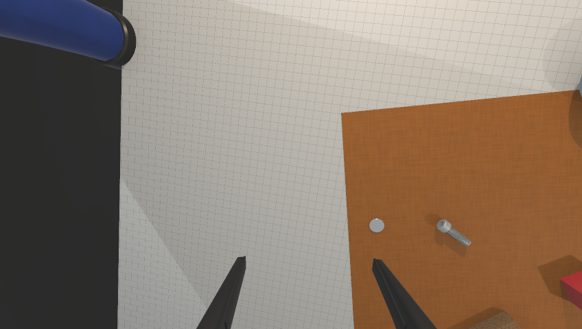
Which way must you shift to be aligned with the surface at (281, 247): left or right?

Left, no doubt.

Measured only along the gripper's pointing direction, how far away from the fingertips is the coin? I need it in mm.

252 mm ahead.

Sideways adjustment for the bolt? I need it in mm.

About 229 mm right.

What's the forward offset of the bolt from the fingertips along the tool axis? I need it in mm.

It's 223 mm.

State the lateral offset of the surface at (497, 140) with respect to the gripper tips. I need it in mm.

My estimate is 296 mm right.

